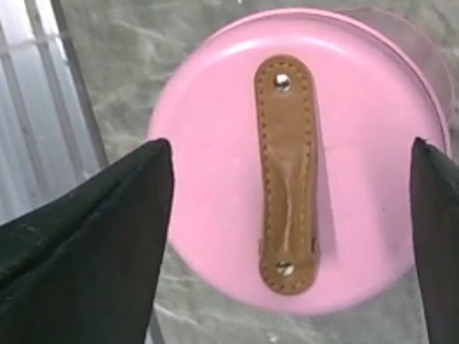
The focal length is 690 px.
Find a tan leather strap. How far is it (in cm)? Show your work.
Position in the image: (282, 84)
Opposite edges: (284, 56), (291, 294)
Size in the image = √((291 - 284)² + (294 - 56)²) = 238 px
Actual size ≈ 8.1 cm
Depth = focal length × actual size / size in the image = 690 × 8.1 / 238 = 23.5 cm
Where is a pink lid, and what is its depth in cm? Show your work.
Position in the image: (378, 103)
Opposite edges: (246, 301), (339, 13)
Size in the image = √((339 - 246)² + (301 - 13)²) = 303 px
Actual size ≈ 10.6 cm
Depth = focal length × actual size / size in the image = 690 × 10.6 / 303 = 24.1 cm
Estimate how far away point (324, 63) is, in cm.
22.5
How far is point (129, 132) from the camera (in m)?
0.426
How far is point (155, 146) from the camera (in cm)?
14.4
